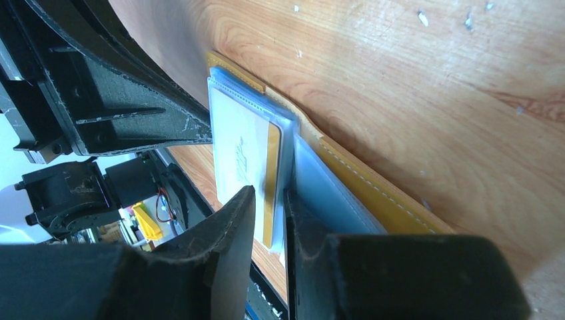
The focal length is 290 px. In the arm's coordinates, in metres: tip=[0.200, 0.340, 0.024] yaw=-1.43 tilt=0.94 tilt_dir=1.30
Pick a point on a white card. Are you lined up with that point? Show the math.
White card: at (241, 150)
Going straight down, the gripper lands at: (268, 192)
Error right in the picture ≈ -0.020 m
Error up in the picture ≈ 0.018 m
Picture right, in the arm's axes = (cos(yaw), sin(yaw)) = (cos(-1.43), sin(-1.43)) = (0.140, -0.990)
Picture up, in the arm's axes = (-sin(yaw), cos(yaw)) = (0.990, 0.140)
Move = error right × picture right + error up × picture up = -0.020 × (0.140, -0.990) + 0.018 × (0.990, 0.140) = (0.015, 0.022) m
New position = tip + move = (0.200, 0.340) + (0.015, 0.022) = (0.215, 0.362) m
Length of the move = √(0.015² + 0.022²) = 0.027 m
Lined up (within 0.02 m)? 0.027 ≥ 0.02, so no
